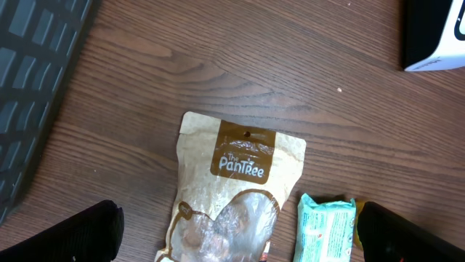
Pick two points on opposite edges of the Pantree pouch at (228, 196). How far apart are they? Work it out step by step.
Real size ≈ 12.6 cm
Endpoints: (178, 187), (280, 207)
Size in pixels = √((280 - 178)² + (207 - 187)²) = 104 px
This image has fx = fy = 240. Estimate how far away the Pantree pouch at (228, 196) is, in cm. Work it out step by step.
Depth = focal length · real size / size in pixels = 240 · 12.6 / 104 = 29.1 cm
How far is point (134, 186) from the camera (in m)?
0.286
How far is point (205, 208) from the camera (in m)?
0.263
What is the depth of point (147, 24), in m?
0.275
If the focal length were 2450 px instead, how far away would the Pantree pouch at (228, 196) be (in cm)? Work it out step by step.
Depth = focal length · real size / size in pixels = 2450 · 12.6 / 104 = 296.8 cm
